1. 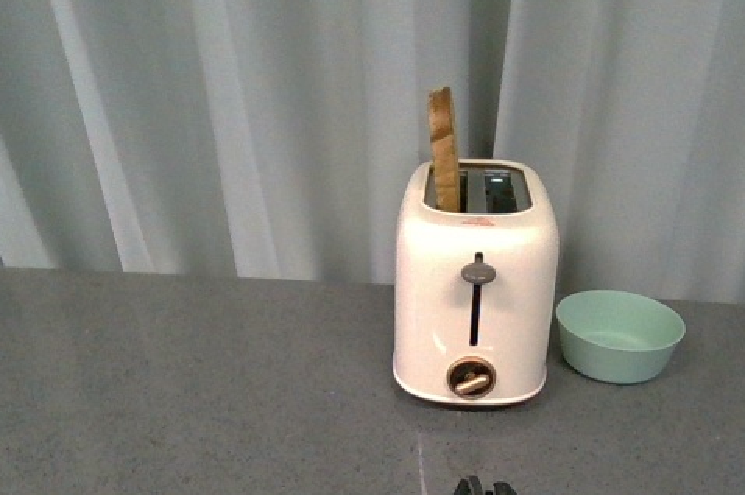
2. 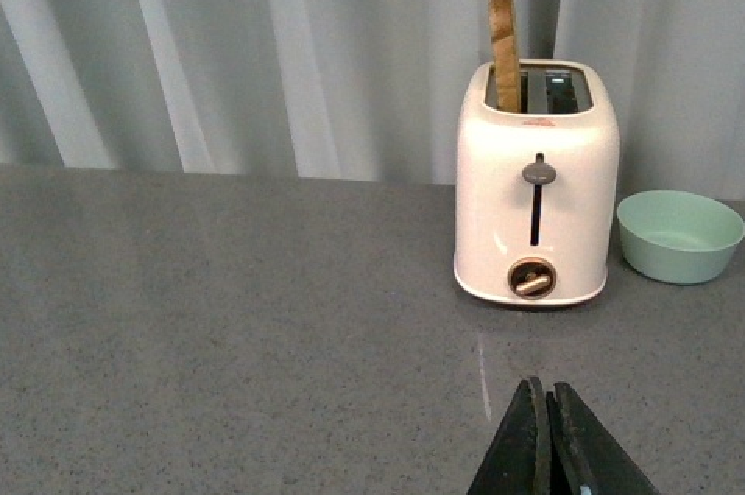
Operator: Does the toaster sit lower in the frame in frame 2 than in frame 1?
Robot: no
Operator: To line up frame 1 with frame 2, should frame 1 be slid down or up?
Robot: up
